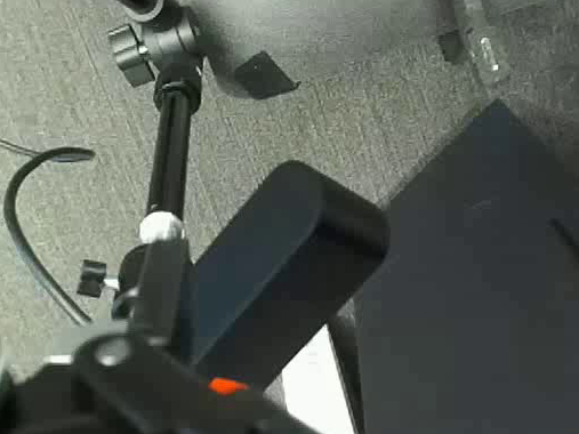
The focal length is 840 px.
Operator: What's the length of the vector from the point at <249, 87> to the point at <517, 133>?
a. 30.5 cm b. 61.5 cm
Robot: b
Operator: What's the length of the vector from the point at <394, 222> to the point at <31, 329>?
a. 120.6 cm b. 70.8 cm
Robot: b
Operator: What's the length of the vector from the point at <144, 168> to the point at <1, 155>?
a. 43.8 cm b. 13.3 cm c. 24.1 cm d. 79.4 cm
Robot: c
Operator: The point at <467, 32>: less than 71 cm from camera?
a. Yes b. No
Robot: a
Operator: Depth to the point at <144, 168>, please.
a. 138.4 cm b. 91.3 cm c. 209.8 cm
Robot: a
